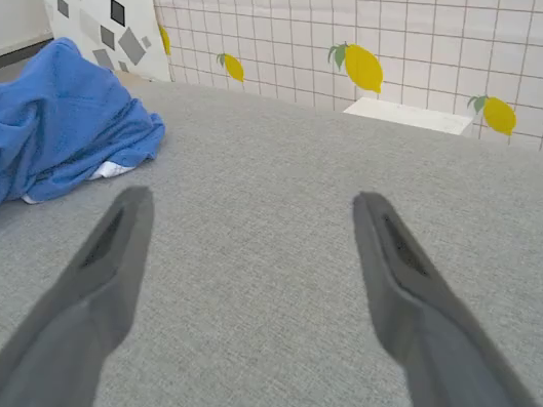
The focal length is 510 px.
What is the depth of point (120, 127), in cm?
38.8
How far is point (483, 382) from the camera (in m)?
0.065
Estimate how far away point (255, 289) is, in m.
0.268
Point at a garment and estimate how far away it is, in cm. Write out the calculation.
Pixel: (37, 135)
Endpoints: (6, 83), (58, 197)
Size in pixels = √((58 − 6)² + (197 − 83)²) = 125 px
Physical size ≈ 8.8 cm
Distance from the camera = focal length × physical size ÷ size in pixels = 510 × 8.8 ÷ 125 = 35.9 cm
